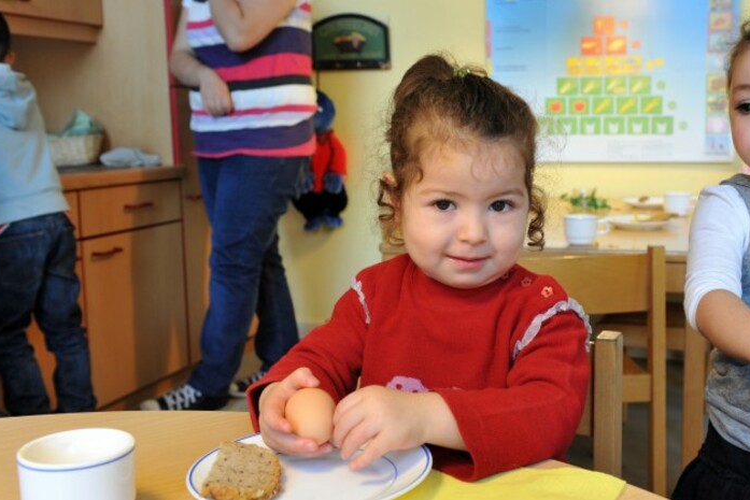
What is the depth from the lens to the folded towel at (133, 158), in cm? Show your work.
Opposite edges: (99, 157), (160, 157)
Physical size parallel to the image plane ≈ 21.7 cm
Size in pixels = 160 - 99 = 61 px
Focal length ≈ 860 px
Depth = focal length × physical size / size in pixels = 860 × 21.7 / 61 = 305.9 cm
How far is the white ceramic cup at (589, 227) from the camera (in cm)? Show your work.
Opposite edges: (564, 230), (609, 230)
Physical size parallel to the image plane ≈ 10.6 cm
Size in pixels = 609 - 564 = 45 px
Depth = focal length × physical size / size in pixels = 860 × 10.6 / 45 = 202.6 cm
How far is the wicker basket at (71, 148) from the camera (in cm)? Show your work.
Opposite edges: (50, 148), (102, 147)
Physical size parallel to the image plane ≈ 18.6 cm
Size in pixels = √((102 - 50)² + (148 - 147)²) = 52 px
Depth = focal length × physical size / size in pixels = 860 × 18.6 / 52 = 307.6 cm
